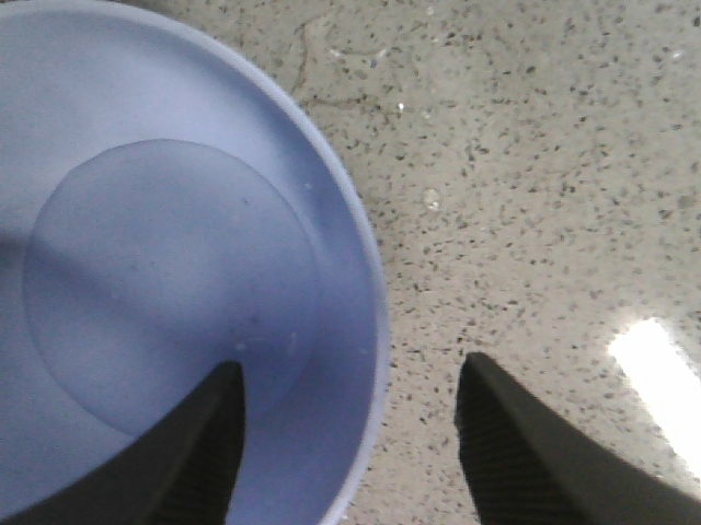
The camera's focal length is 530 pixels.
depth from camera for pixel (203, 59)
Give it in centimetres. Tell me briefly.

The estimated depth of pixel (203, 59) from the camera is 12.7 cm.

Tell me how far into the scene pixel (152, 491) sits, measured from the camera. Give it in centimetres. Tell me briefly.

Pixel (152, 491) lies at roughly 6.9 cm from the camera.

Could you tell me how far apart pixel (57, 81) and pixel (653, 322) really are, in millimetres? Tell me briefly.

The 3D distance between pixel (57, 81) and pixel (653, 322) comes to 200 mm.

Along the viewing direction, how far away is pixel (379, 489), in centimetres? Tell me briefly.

The distance between the lens and pixel (379, 489) is 19.5 cm.

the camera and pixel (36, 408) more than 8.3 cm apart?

Yes.

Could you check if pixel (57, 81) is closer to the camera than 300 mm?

Yes.

